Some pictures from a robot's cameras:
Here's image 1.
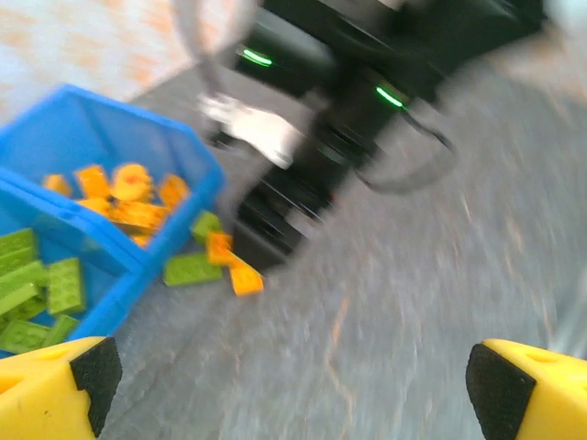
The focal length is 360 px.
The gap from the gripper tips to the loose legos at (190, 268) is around 346 mm.
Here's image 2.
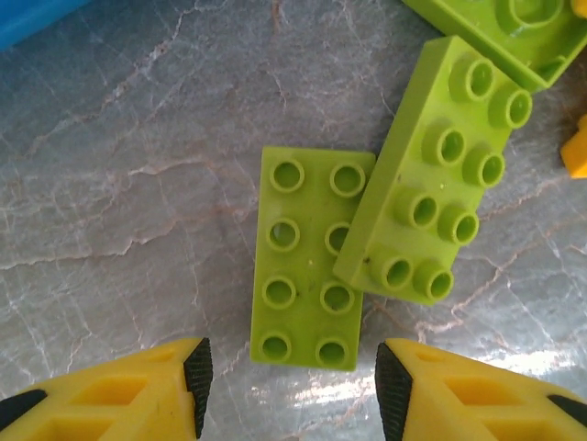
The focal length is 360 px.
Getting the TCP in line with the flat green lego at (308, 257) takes 4 mm right and 19 mm up.
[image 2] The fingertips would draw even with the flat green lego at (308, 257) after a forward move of 18 mm.
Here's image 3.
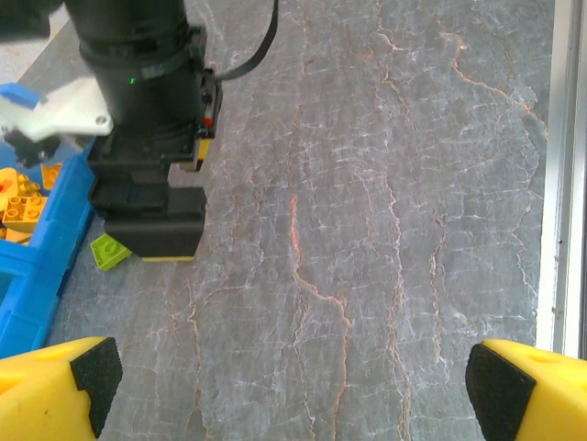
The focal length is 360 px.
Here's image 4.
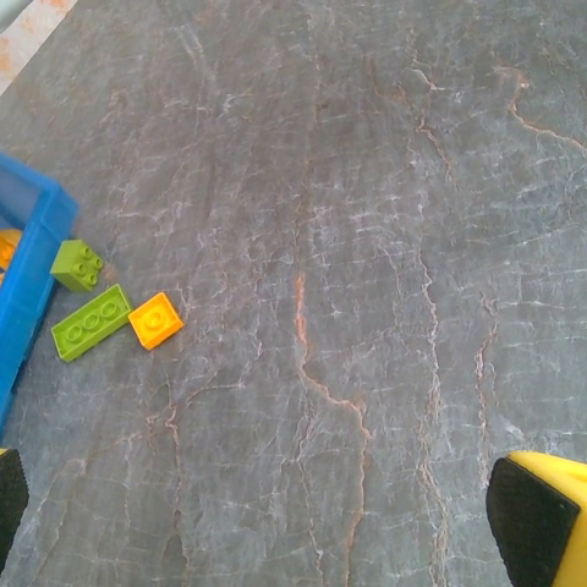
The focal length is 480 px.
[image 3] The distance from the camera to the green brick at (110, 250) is 336 mm.
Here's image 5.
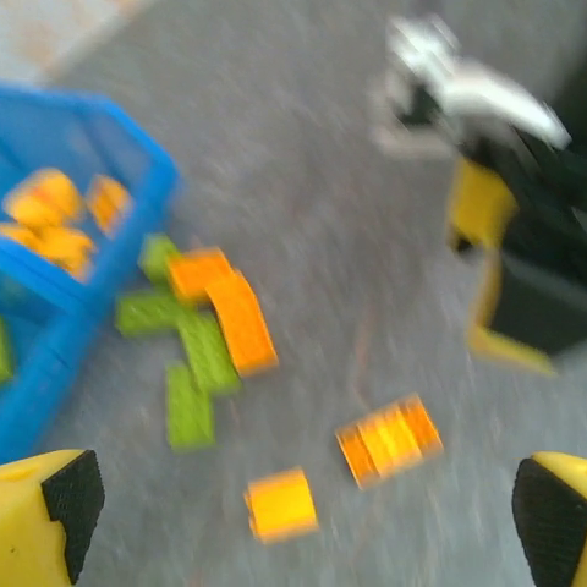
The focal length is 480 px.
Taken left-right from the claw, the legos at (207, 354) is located 77 mm left.
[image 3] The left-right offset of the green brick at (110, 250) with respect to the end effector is 172 mm left.
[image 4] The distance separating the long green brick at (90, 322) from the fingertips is 306 mm.
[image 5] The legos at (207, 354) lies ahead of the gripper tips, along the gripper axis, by 242 mm.
